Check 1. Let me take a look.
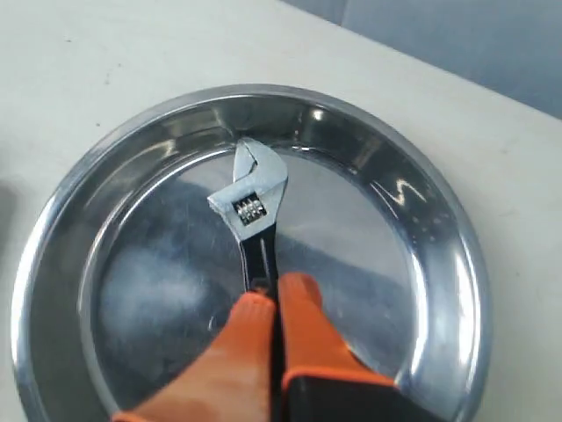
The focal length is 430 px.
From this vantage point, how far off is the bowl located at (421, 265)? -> 24.6 cm
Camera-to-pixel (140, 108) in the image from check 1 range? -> 27.9 cm
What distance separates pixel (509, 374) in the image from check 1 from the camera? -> 24.7 cm
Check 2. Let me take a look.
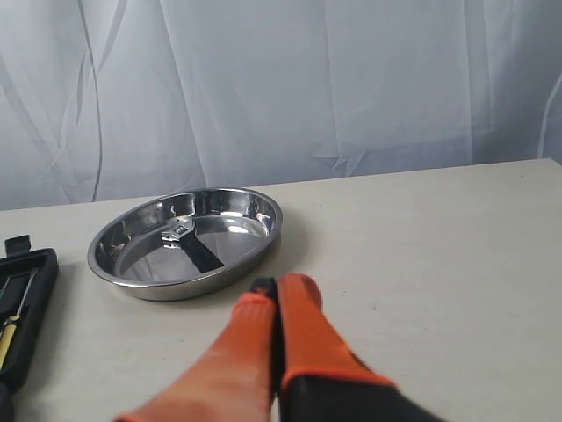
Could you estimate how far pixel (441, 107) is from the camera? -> 71.1 cm
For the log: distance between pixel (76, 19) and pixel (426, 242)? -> 60.7 cm
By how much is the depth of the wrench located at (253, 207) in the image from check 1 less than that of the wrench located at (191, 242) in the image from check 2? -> 31.6 cm
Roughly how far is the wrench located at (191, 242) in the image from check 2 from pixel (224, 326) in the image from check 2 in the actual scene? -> 17.2 cm
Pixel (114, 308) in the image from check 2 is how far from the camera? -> 47.0 cm
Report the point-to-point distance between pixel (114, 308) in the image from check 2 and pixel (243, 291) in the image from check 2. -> 14.1 cm
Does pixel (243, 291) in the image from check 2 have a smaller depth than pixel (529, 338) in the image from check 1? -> No
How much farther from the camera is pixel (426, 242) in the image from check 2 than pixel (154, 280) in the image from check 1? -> 25.7 cm
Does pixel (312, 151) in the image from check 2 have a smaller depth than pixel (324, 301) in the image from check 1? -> No
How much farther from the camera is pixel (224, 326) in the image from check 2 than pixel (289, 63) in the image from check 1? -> 12.6 cm
